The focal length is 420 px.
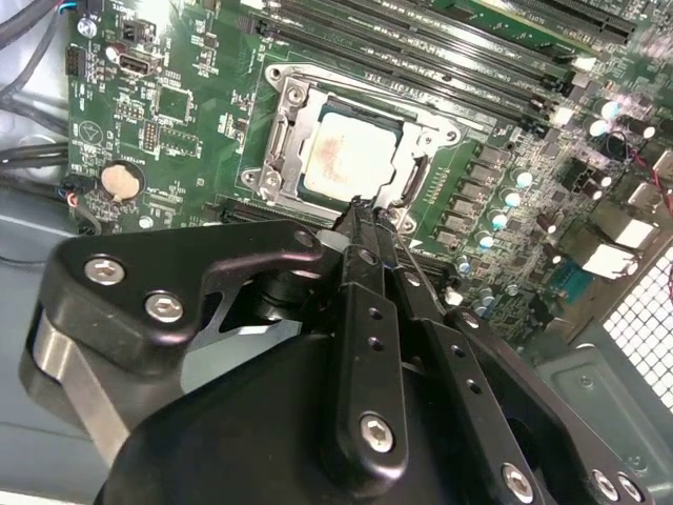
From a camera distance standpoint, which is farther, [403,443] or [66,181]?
[66,181]

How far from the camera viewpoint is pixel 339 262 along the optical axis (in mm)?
119

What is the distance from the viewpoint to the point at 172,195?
0.767 feet

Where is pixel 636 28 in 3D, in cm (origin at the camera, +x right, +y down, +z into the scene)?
(13.8, -10.1, 18.8)

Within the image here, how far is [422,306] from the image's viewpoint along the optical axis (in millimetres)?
111

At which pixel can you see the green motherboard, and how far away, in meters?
(180, 105), 0.208 meters

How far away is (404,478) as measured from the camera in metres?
0.065

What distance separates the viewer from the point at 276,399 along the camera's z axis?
68mm

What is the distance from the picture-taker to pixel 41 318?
7.0 centimetres

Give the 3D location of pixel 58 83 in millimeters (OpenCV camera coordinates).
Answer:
(-145, -87, 216)

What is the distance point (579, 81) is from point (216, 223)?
19.2 centimetres

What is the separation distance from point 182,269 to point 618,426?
0.212m

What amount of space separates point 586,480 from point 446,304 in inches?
6.89

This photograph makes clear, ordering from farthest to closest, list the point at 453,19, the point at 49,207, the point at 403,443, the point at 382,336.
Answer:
1. the point at 49,207
2. the point at 453,19
3. the point at 382,336
4. the point at 403,443

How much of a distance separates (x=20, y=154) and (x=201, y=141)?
106mm

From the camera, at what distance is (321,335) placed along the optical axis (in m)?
0.089

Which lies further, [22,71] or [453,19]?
[22,71]

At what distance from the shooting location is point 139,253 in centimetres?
7.7

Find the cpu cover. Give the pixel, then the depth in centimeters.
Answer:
(286, 138), 21.1 centimeters
